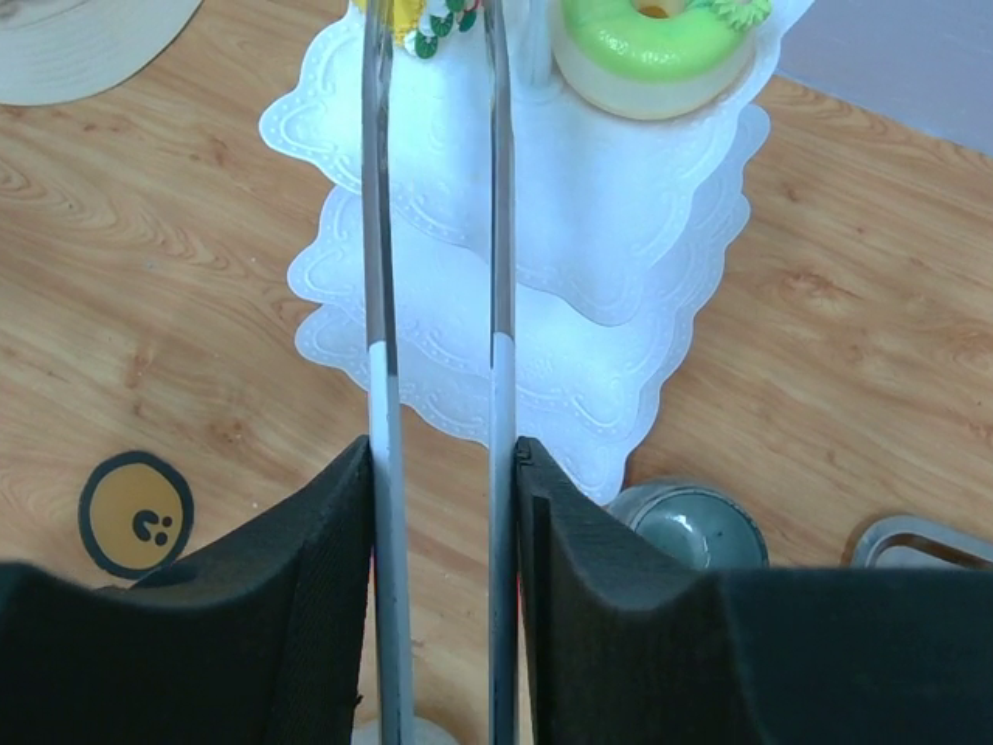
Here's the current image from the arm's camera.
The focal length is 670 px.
Prompt: As the camera sees it, are both 'the gripper isn't left of the donut at column 647, row 39' and 'the donut at column 647, row 39 isn't right of the gripper' true?
Response: no

Prompt: From the camera's view, does the donut at column 647, row 39 add to the count of things on the gripper's left side?
Response: no

